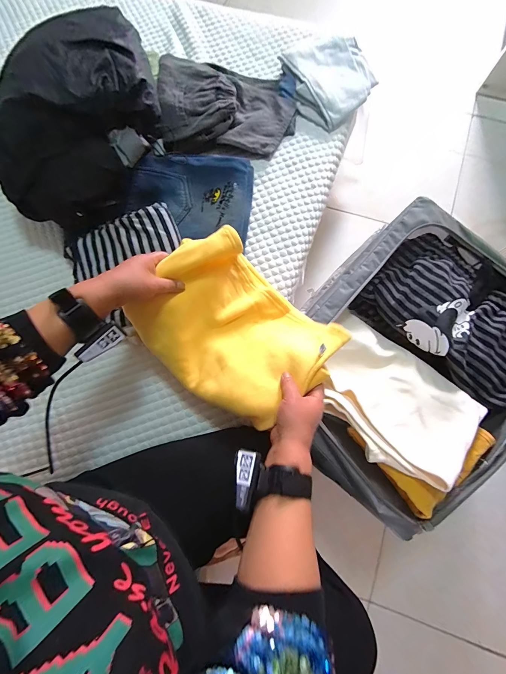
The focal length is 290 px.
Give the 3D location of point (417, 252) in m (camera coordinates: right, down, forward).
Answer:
(0.383, -0.197, 0.678)

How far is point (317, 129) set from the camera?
68.9cm

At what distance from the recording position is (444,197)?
109.7cm

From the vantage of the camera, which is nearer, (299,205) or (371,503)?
(371,503)

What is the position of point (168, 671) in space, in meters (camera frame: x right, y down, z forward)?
(-0.060, 0.240, 0.209)

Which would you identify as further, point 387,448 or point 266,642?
point 387,448

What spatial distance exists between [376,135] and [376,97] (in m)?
0.140

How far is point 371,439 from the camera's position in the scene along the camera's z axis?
53.4 cm

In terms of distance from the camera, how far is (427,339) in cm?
60.6

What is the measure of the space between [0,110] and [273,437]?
2.382 feet

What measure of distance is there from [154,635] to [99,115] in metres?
0.683

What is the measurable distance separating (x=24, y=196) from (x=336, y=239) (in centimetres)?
97.1

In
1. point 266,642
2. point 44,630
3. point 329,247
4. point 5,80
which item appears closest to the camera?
point 44,630

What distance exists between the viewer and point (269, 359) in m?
0.496

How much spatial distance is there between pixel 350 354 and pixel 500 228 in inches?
36.25

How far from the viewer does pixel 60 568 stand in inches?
8.25

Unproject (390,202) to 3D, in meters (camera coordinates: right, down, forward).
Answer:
(0.523, -0.510, 1.104)

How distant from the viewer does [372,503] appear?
1.770 feet

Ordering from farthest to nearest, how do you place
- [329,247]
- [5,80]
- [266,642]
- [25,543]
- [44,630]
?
[329,247], [5,80], [266,642], [25,543], [44,630]

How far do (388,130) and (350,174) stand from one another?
7.17 inches

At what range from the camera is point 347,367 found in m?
0.620

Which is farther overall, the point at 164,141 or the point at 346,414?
the point at 164,141

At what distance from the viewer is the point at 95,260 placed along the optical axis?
569 mm
